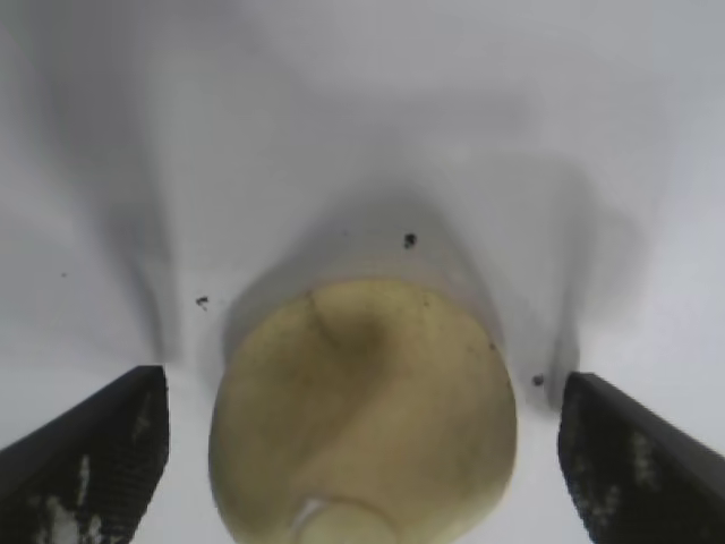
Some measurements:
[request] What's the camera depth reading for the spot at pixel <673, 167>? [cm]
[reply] 12.4 centimetres
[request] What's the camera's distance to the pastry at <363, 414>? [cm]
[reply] 10.6 centimetres
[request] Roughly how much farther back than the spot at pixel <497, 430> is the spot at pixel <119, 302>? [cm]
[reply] 2.4 centimetres
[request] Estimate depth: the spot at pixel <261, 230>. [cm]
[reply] 13.1 centimetres
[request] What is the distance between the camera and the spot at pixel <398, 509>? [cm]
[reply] 10.5 centimetres
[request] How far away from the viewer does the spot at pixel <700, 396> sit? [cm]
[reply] 14.1 centimetres
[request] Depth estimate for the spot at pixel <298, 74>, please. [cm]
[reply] 12.1 centimetres
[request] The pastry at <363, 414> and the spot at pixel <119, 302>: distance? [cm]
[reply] 6.9 centimetres
